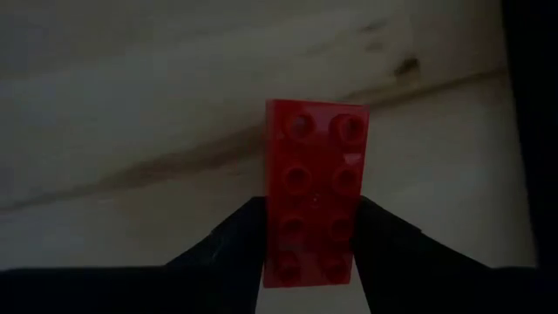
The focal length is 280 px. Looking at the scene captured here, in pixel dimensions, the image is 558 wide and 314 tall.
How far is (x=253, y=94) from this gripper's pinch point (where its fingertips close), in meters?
0.057

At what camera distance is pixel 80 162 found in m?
0.118

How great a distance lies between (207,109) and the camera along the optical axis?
0.126 m

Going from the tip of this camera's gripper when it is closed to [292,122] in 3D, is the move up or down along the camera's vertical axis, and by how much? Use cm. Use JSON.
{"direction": "up", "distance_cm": 3.0}

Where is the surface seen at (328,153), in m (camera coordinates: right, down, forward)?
(0.015, -0.002, 0.090)

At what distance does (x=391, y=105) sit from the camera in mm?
142

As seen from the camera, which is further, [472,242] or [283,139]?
[472,242]

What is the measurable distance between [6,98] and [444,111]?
19.8 centimetres

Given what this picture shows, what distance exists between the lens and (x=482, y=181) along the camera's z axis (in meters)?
0.158

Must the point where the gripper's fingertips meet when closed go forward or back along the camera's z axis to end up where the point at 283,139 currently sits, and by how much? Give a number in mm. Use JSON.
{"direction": "back", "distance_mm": 21}

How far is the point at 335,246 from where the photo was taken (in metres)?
0.096

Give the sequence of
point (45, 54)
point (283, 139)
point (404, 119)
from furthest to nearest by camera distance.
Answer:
point (404, 119)
point (45, 54)
point (283, 139)

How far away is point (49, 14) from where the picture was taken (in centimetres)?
11.0

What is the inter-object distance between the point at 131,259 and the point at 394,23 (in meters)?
0.166

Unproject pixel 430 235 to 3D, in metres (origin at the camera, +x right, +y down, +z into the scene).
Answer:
(0.082, 0.043, 0.155)

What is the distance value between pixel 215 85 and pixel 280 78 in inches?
1.15

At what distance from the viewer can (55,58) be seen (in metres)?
0.112

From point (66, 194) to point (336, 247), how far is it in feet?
0.370

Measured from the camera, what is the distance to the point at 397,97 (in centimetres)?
14.2

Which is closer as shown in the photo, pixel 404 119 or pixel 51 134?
pixel 51 134

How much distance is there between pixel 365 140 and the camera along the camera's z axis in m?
0.091

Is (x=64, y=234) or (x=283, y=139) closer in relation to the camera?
(x=283, y=139)

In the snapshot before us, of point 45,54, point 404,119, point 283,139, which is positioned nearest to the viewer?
point 283,139

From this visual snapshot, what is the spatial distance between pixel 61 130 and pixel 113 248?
5.4 centimetres

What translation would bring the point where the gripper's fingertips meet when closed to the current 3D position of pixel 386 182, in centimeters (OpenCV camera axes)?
(4.4, -0.6, 3.7)

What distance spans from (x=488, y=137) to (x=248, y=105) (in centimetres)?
13.3

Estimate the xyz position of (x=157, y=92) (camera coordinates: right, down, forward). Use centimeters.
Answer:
(-5.3, -2.9, 12.1)
